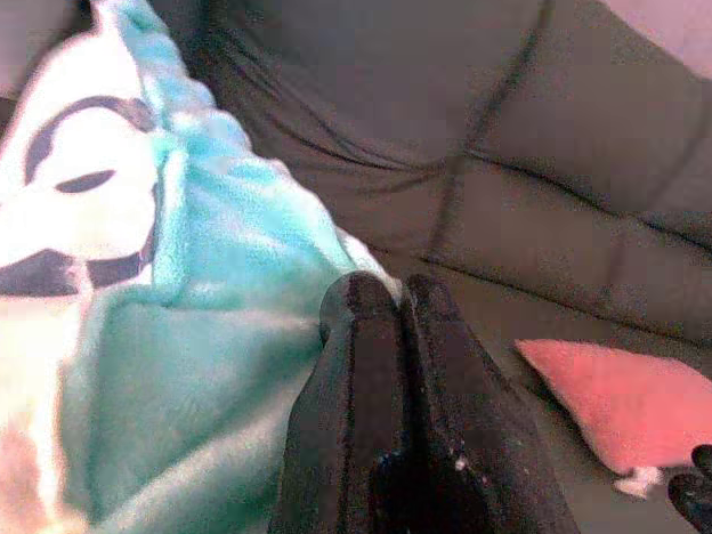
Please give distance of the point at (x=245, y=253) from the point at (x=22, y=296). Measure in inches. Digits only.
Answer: 1.9
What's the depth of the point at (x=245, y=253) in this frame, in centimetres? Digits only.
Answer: 11.6
